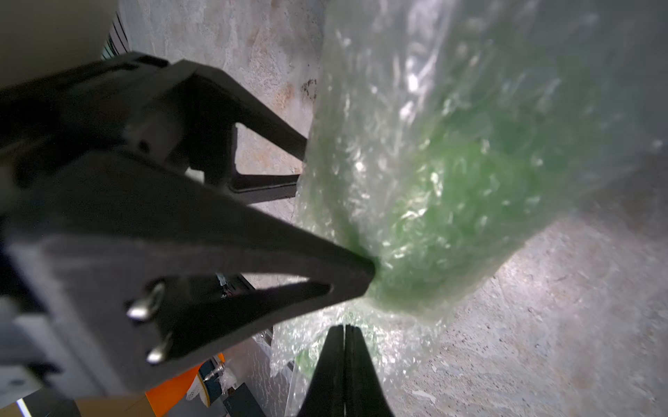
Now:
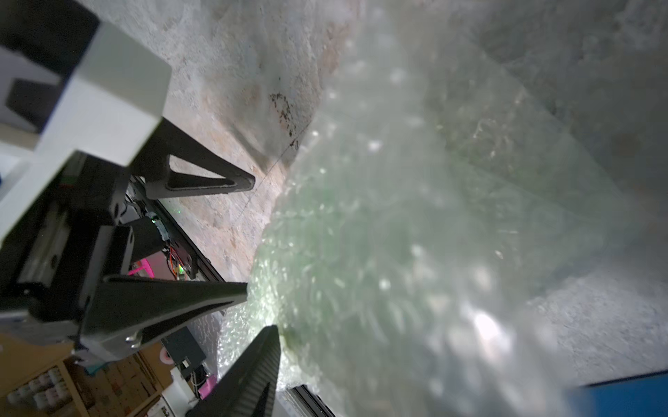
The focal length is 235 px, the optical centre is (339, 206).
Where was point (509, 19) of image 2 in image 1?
out of view
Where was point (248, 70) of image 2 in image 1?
[281, 74]
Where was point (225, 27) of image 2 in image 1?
[258, 48]
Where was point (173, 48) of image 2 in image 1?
hidden
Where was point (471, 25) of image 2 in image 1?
out of view
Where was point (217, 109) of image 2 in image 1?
hidden
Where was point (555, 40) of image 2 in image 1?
out of view
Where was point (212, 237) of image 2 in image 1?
hidden
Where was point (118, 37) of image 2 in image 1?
moved
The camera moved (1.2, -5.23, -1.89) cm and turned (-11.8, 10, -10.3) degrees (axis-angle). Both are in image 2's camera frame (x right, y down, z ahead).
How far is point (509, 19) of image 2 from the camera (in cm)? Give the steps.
Match in image 1: out of view, so can't triangulate
Depth ≈ 8.9 cm
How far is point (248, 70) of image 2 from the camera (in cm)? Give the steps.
Match in image 1: (281, 74)
Lens distortion: small, but non-square pixels can throw off triangulation
Depth ≈ 17.8 cm
